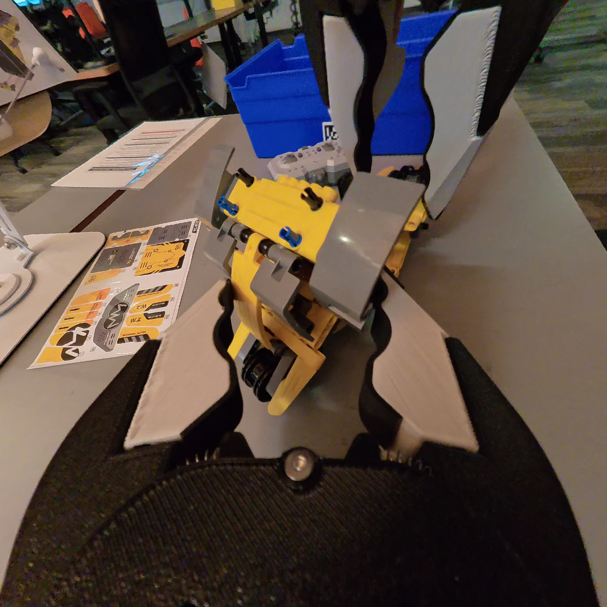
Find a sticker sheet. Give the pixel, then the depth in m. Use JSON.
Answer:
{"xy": [121, 289], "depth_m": 0.271}

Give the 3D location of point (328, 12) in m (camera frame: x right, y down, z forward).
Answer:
(0.011, -0.133, 0.116)

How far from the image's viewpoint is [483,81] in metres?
0.10

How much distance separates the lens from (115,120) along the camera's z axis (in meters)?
1.64

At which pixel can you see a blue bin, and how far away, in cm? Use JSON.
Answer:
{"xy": [279, 98], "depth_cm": 32.6}

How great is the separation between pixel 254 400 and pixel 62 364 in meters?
0.18

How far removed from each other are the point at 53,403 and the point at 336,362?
0.739 ft

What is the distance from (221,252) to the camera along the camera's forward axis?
0.431 feet

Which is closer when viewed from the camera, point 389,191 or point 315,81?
point 389,191

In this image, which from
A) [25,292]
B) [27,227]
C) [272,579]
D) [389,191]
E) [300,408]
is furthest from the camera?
[27,227]

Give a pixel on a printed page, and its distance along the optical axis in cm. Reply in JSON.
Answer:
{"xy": [141, 148], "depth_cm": 51.6}

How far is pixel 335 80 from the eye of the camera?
0.452ft

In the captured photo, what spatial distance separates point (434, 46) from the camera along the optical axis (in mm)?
99

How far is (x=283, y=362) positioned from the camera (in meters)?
0.15

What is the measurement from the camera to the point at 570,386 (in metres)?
0.16

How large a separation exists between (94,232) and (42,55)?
0.17 m

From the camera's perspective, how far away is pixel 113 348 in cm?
22.6

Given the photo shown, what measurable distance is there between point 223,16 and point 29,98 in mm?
3510

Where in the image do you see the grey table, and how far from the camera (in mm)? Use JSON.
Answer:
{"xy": [492, 295], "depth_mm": 201}

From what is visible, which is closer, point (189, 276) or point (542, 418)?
point (542, 418)

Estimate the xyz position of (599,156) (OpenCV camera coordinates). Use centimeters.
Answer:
(164.3, -81.7, 141.3)
